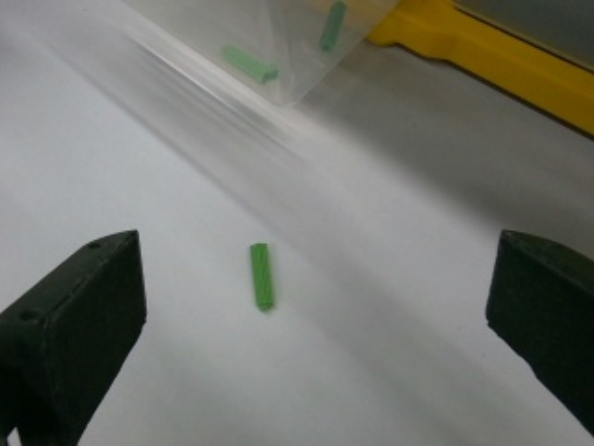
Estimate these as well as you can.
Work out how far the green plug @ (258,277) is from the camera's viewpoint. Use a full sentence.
Relative to the camera, the green plug @ (258,277) sits at a depth of 15.3 centimeters.
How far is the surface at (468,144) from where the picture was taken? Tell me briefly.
The scene depth at the surface at (468,144) is 17.2 centimeters.
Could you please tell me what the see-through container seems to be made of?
Clear plastic
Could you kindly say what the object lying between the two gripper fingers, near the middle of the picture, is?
It is a small green ridged cylinder that looks like a wall plug or dowel.
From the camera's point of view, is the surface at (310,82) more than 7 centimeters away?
Yes
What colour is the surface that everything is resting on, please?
White or light grey
